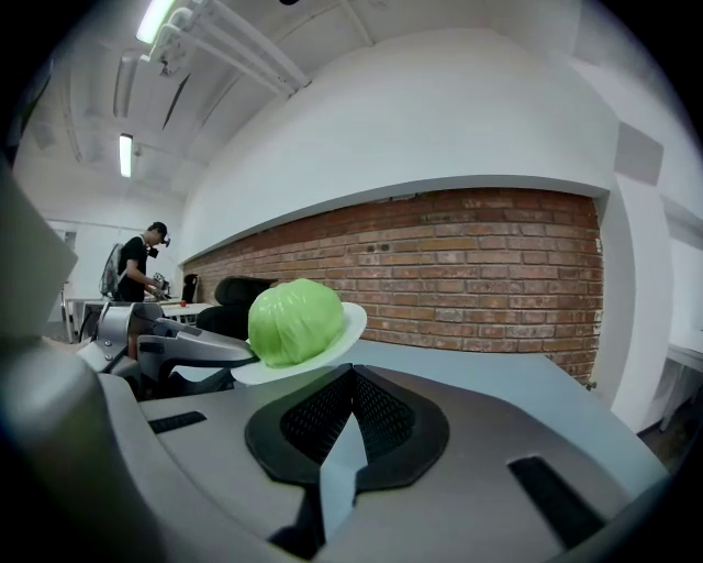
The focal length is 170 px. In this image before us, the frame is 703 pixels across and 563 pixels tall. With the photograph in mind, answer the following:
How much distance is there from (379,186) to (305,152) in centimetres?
56.2

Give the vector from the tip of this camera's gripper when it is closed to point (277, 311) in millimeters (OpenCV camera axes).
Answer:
(-50, -31, 9)

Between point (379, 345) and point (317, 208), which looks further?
point (317, 208)

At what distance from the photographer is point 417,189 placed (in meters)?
0.58

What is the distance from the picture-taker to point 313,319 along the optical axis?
0.12 meters

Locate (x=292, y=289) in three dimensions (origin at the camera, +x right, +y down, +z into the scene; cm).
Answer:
(-5.1, 0.7, 13.2)

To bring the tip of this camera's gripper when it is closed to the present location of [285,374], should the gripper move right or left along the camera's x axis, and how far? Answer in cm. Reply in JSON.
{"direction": "left", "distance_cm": 4.2}

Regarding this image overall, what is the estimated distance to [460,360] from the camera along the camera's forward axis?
1.625 feet

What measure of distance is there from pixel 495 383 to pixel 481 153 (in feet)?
2.46

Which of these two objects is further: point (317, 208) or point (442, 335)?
point (317, 208)

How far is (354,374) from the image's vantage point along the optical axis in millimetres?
99

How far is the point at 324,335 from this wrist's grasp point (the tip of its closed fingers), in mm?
26

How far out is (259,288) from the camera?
0.71 metres

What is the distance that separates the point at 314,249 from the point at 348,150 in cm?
53.6

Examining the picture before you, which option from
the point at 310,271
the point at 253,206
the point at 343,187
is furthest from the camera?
the point at 253,206

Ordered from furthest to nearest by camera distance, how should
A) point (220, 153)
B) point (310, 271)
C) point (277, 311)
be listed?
1. point (220, 153)
2. point (310, 271)
3. point (277, 311)

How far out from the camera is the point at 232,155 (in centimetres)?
133.5

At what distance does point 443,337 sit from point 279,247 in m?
1.06

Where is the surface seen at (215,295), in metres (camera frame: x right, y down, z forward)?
(-0.583, 0.057, 0.579)

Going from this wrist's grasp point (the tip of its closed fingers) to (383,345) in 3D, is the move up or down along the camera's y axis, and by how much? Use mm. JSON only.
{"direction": "down", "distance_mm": 222}

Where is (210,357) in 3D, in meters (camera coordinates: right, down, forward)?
(-0.117, 0.062, 0.103)

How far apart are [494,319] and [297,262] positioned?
3.339 feet

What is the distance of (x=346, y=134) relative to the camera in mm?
670

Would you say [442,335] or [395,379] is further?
[442,335]

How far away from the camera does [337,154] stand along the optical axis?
2.259ft

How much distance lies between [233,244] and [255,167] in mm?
741

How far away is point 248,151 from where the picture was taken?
1141mm
